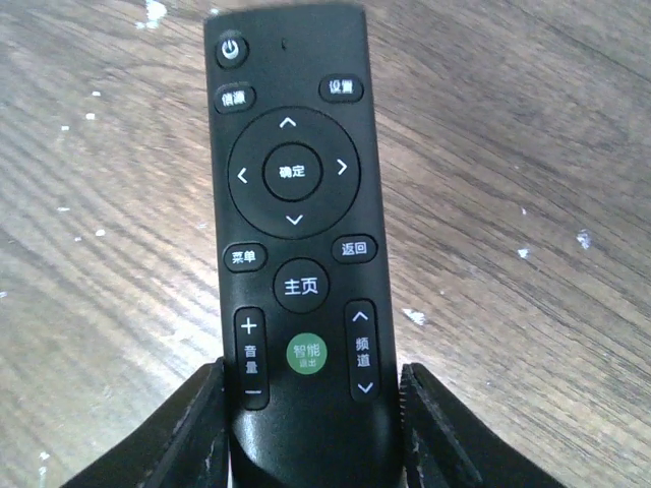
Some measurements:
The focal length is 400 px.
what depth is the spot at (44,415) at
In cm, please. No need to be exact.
22 cm.
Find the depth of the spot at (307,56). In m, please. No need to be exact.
0.09 m.
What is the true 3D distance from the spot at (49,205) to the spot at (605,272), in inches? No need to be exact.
11 in.
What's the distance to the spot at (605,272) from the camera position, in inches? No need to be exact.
6 in.
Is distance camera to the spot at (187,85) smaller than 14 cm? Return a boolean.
False
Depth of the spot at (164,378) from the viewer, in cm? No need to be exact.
20 cm.
